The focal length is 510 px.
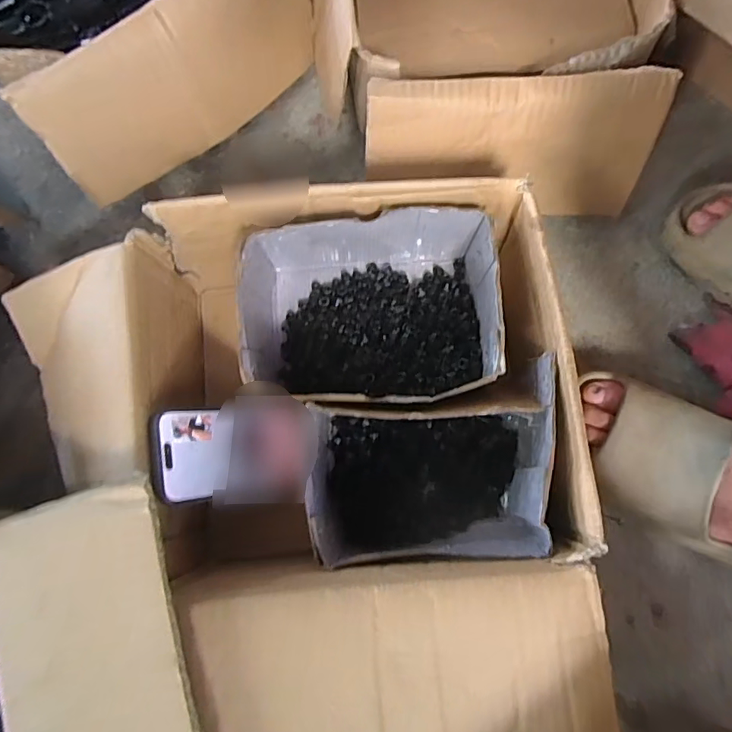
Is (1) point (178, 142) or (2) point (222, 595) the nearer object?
(2) point (222, 595)

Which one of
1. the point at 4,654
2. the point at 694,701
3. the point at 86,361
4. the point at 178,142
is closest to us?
the point at 4,654

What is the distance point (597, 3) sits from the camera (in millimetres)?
503

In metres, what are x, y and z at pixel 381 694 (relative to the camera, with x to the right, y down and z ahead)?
(0.010, 0.214, 0.334)

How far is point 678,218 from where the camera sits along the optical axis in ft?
1.66

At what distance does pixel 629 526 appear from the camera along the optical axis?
0.48 meters

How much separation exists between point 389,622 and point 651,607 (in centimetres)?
27.6

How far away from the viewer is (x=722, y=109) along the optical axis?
56.6 cm

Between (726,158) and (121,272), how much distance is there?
0.61m

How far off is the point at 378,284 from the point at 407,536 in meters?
0.24

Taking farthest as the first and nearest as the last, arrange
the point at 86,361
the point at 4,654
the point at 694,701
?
the point at 694,701, the point at 86,361, the point at 4,654

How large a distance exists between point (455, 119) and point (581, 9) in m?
0.20

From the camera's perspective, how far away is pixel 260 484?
417 mm

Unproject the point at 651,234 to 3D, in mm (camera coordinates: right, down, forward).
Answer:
(302, -139, 544)

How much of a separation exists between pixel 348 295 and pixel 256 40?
0.26 metres

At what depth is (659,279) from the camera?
52.4 cm

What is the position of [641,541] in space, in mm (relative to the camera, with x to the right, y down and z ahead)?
(255, 162, 475)

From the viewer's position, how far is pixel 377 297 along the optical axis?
1.630 ft

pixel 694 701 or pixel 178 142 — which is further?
pixel 178 142

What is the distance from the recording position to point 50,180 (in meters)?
0.57

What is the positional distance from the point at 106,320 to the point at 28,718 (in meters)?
0.27

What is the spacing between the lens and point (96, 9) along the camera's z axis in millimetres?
482

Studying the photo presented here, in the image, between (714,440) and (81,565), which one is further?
(714,440)
